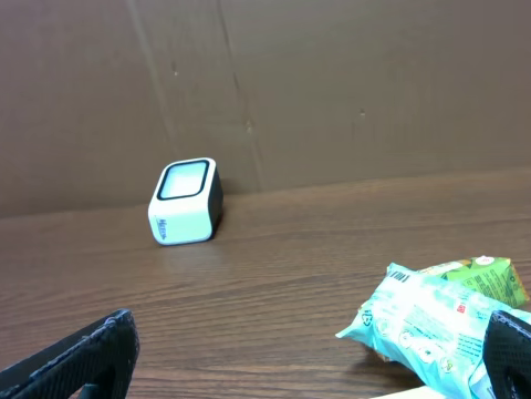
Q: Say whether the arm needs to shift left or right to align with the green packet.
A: right
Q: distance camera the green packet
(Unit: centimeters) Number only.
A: 29.4
